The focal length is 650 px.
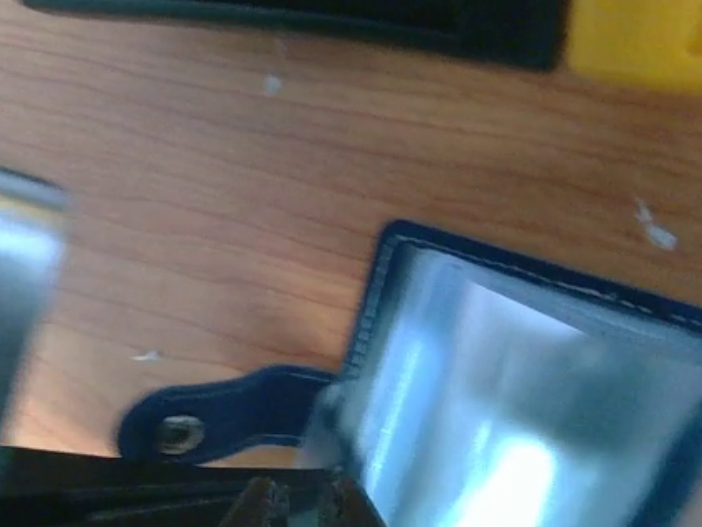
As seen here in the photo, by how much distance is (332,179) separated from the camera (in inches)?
6.02

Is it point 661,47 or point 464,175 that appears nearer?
point 661,47

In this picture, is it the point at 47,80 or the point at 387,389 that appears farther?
the point at 47,80

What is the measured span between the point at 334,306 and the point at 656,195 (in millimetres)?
72

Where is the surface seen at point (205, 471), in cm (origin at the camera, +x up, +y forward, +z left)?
(-4.3, 12.9, 3.0)

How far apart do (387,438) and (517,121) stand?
7.3 centimetres

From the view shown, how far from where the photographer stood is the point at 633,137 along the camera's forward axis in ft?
0.419

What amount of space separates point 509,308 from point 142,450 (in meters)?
0.080

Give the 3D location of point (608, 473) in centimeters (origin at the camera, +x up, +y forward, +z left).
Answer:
(-3.8, 11.9, -4.7)

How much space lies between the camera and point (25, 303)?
0.066 m

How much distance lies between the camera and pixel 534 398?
0.126 meters

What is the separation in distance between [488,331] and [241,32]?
0.303 ft

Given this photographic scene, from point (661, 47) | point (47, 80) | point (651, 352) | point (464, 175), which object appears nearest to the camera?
point (661, 47)

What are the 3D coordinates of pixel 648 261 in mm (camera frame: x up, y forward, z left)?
(0, 129, -57)

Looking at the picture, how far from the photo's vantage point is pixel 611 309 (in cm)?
12.6

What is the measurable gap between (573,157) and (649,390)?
4.7 cm

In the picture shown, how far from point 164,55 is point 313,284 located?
7.2 centimetres

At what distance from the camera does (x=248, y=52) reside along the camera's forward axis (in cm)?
15.8

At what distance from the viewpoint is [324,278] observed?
0.514 ft

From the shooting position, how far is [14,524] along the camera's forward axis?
103mm

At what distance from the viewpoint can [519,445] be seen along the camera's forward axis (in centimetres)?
12.8

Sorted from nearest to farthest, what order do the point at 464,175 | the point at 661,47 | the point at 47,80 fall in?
the point at 661,47 < the point at 464,175 < the point at 47,80

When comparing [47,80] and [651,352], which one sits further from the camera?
[47,80]
